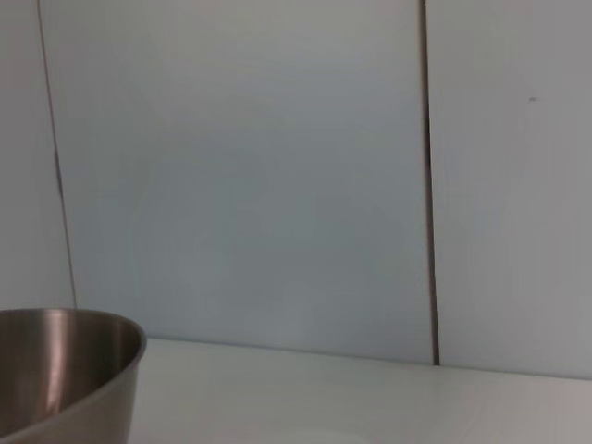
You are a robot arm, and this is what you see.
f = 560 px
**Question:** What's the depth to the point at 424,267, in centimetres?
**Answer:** 46.4 centimetres

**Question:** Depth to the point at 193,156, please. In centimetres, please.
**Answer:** 53.3 centimetres

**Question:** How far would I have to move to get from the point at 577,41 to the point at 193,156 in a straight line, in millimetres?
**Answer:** 332 millimetres

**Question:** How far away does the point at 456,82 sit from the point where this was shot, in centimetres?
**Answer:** 43.0 centimetres

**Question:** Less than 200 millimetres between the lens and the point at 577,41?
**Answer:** no

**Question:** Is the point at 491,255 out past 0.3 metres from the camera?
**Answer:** yes

